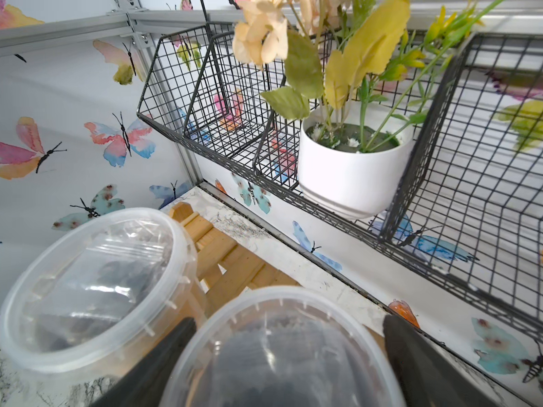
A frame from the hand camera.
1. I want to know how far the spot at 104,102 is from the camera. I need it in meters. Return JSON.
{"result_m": 0.528}
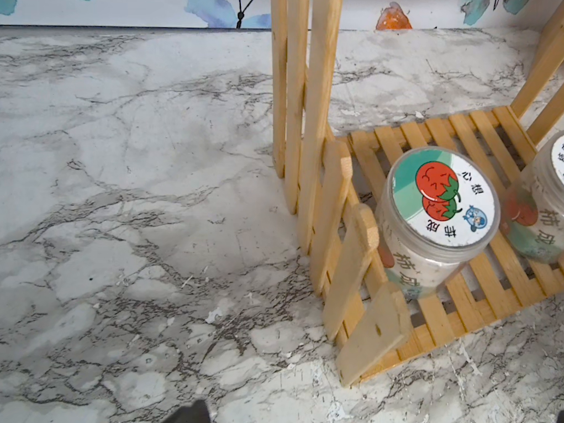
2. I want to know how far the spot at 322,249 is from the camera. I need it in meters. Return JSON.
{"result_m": 0.257}
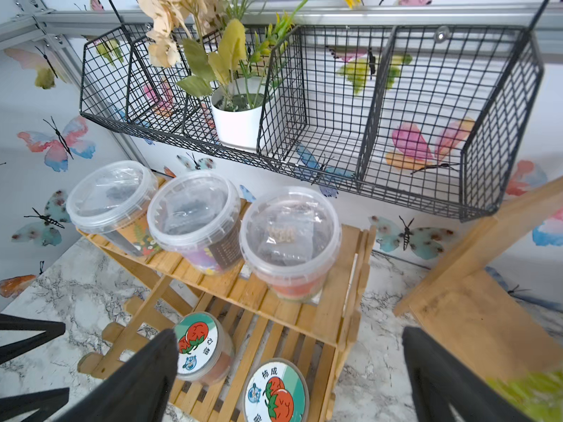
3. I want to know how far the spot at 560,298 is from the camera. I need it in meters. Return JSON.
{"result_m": 0.409}
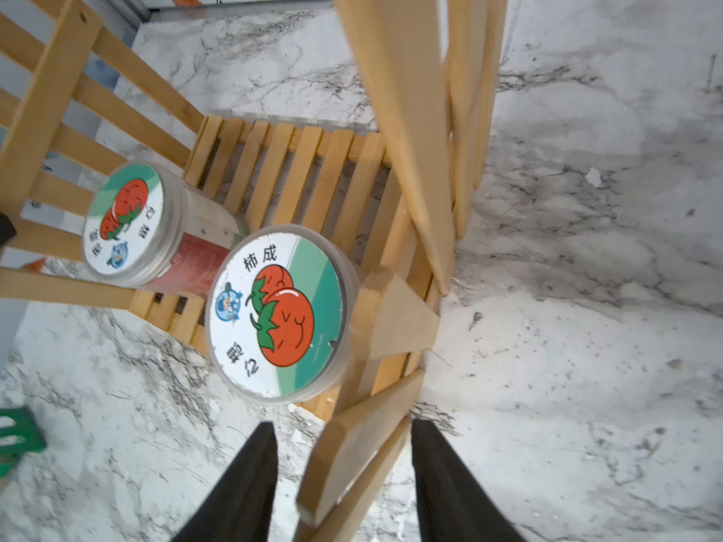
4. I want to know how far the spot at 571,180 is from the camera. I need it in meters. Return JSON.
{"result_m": 0.221}
